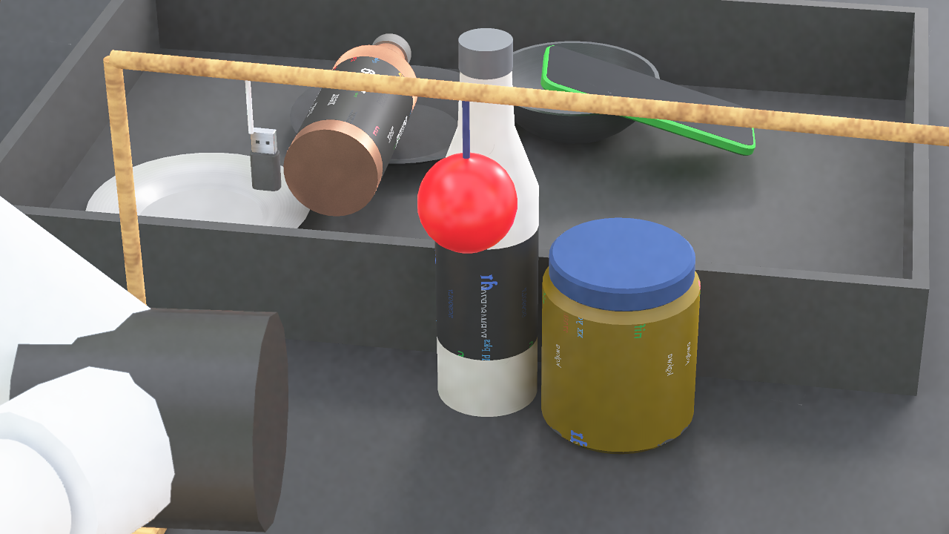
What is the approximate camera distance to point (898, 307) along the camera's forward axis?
1277 millimetres

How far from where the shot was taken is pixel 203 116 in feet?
5.319

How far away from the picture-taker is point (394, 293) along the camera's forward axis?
1334 mm

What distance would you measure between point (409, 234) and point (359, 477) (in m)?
0.270

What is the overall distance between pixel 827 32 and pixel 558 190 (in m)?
0.256

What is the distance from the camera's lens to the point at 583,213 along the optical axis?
149.2 centimetres

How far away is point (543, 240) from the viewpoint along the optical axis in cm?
146.1

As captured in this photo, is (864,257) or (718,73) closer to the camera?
(864,257)

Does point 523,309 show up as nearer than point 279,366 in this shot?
No

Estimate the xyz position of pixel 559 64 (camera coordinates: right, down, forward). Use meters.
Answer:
(0.059, -0.141, 1.521)

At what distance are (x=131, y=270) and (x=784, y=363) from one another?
1.335ft

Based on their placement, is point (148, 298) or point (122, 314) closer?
point (122, 314)

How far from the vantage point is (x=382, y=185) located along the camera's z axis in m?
1.529

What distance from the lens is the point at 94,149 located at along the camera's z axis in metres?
1.578

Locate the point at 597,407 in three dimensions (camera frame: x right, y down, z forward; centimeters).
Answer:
(7.0, 8.0, 123.6)

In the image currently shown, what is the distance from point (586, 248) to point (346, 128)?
25.0 cm

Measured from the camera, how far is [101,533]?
2.359ft
